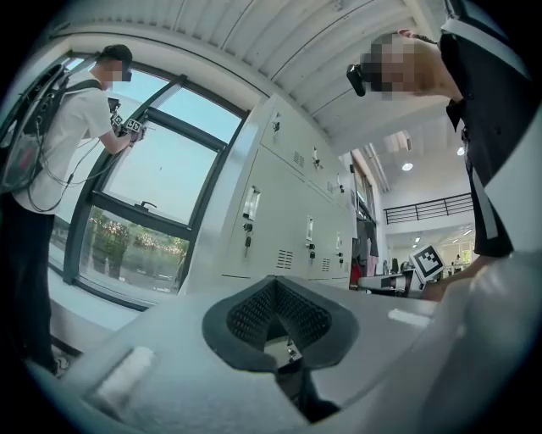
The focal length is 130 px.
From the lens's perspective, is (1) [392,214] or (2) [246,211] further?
(1) [392,214]

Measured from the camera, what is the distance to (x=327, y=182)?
27.94 inches

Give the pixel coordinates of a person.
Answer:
[52, 160]

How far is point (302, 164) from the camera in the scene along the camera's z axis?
0.579 meters

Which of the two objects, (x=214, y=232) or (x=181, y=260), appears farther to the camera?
(x=181, y=260)

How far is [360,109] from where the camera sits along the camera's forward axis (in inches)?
47.93

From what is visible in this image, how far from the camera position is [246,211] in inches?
14.16

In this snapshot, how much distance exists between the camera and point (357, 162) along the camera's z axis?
13.981 feet

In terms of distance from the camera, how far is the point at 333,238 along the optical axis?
661mm

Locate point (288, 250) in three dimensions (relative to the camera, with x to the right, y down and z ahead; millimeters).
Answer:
(53, 133, 439)

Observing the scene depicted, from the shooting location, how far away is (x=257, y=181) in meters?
0.399

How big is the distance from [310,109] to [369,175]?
489.8 centimetres

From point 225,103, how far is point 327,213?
1.630 metres

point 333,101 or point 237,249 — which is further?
point 333,101

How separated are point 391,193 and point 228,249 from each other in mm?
7808

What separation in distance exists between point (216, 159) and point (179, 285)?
1.079 metres

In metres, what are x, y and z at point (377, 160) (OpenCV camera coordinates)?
(4.157, -2.096, 4.094)

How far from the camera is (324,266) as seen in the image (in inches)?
22.53
